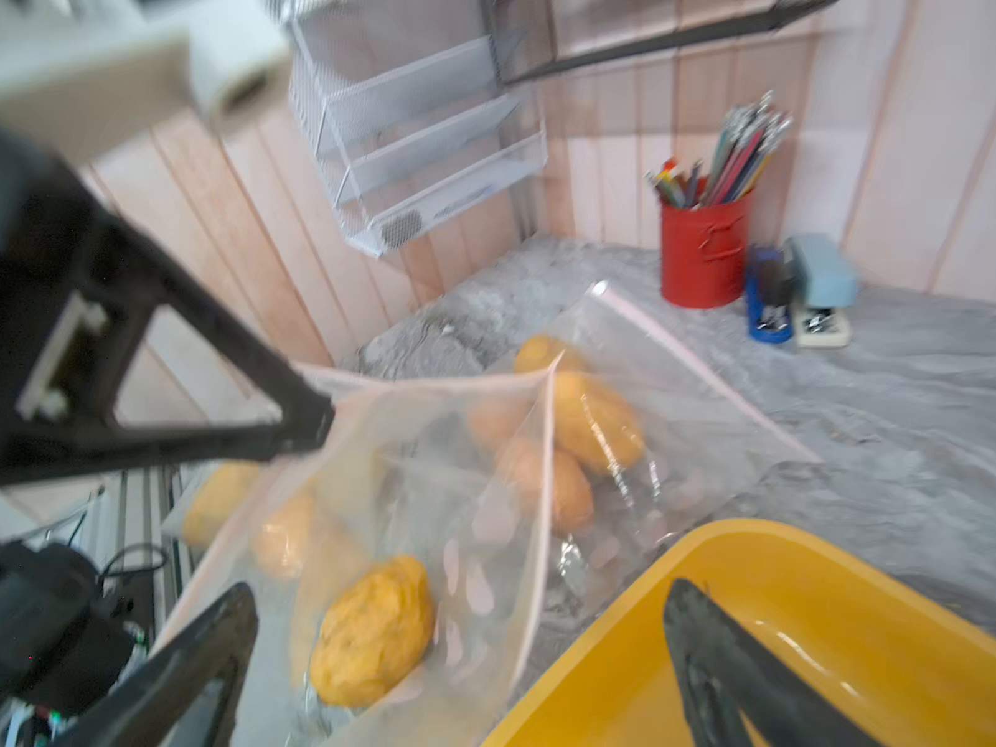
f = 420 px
Query: What left-right and up-down translation of the end effector aligns it with the yellow tray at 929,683, leaving depth alone?
Result: 8.7 in to the right; 4.9 in down
Query: whats the distance to the potato at 597,431 from the gripper fingers
Result: 10.1 in
Query: How far ahead along the tool axis is the yellow tray from the TCP?
Result: 2.2 in
